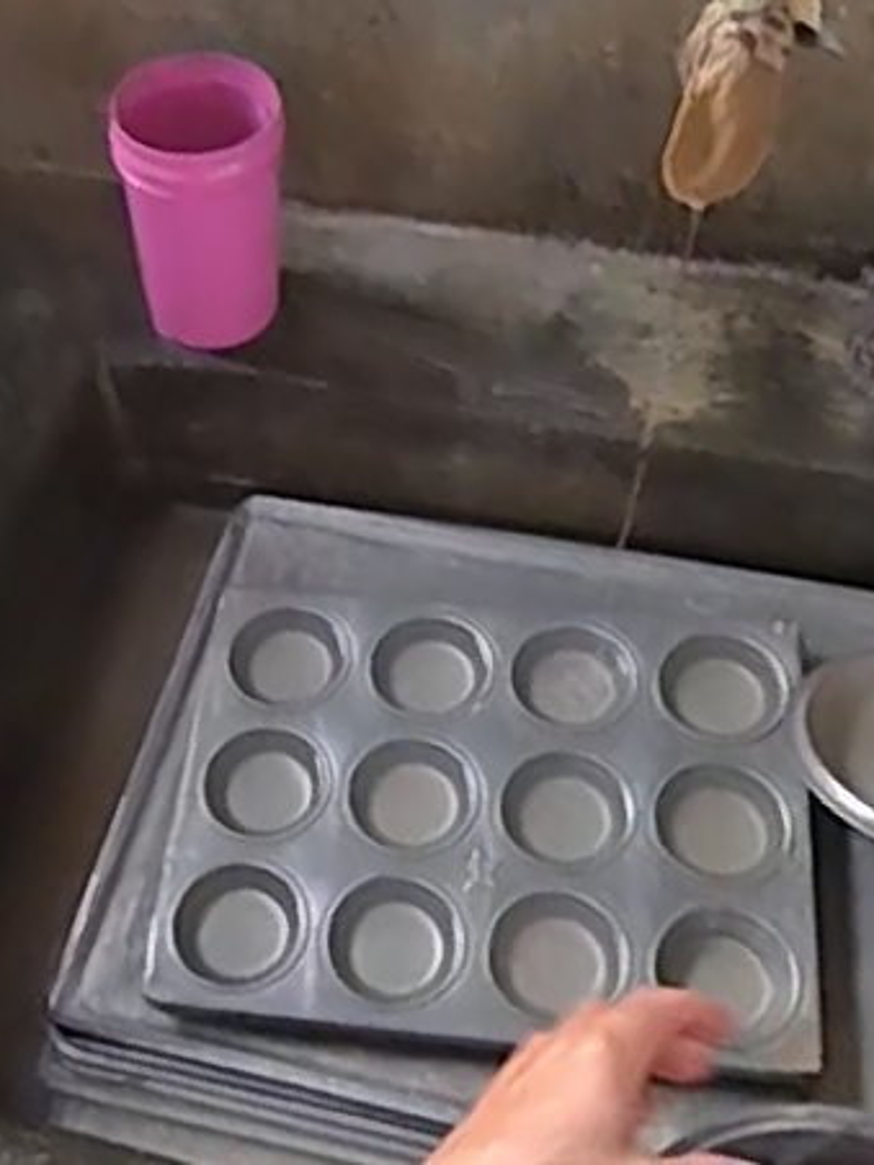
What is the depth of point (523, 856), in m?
0.751
